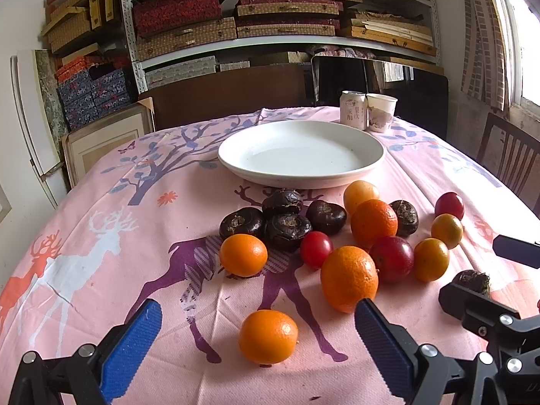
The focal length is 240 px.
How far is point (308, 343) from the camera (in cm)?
14.8
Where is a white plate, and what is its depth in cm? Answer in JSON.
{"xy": [289, 153], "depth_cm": 37.0}
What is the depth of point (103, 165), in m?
0.490
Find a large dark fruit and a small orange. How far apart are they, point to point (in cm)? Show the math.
Large dark fruit: at (328, 217), depth: about 21.9 cm
Small orange: at (268, 333), depth: about 12.6 cm
Difference in the image plane: about 9.5 cm
Depth difference = 21.9 - 12.6 = 9.3 cm
Distance = sqrt(difference in the image plane^2 + depth difference^2) = sqrt(9.5^2 + 9.3^2) = 13.3 cm
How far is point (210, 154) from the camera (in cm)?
42.7
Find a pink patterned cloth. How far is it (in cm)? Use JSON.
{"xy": [136, 230], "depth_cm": 27.1}
